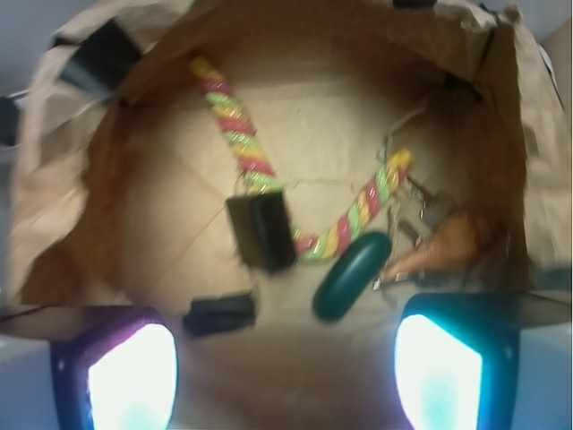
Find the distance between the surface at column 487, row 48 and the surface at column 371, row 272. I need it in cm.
About 13.9 cm
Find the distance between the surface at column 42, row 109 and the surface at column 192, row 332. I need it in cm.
About 16.5 cm
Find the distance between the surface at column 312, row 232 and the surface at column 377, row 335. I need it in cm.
About 8.7 cm
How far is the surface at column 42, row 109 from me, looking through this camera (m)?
About 0.118 m
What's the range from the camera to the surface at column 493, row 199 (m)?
About 0.185 m
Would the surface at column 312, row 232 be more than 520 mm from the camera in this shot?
No
